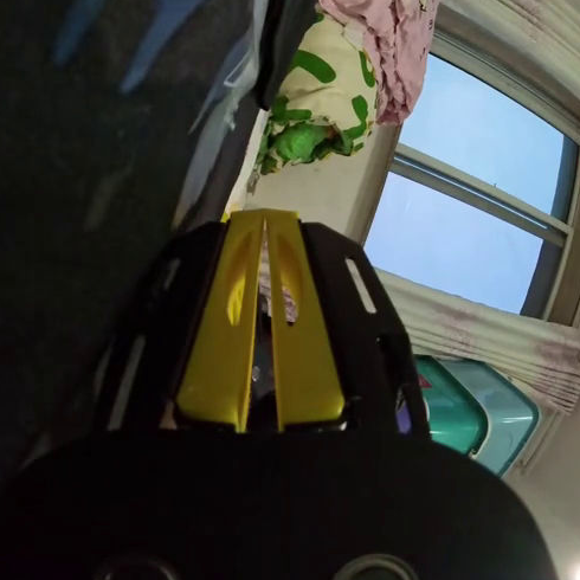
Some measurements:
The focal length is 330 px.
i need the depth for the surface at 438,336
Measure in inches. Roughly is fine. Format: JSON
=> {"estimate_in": 60}
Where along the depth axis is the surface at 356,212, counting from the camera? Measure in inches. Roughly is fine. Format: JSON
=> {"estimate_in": 62}
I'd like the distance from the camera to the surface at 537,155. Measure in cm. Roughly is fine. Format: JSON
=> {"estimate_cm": 181}
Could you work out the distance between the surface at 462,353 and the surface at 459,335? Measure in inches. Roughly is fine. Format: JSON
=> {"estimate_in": 4}
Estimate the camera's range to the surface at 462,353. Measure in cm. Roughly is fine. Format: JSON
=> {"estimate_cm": 157}
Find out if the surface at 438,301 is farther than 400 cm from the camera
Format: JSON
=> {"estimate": false}
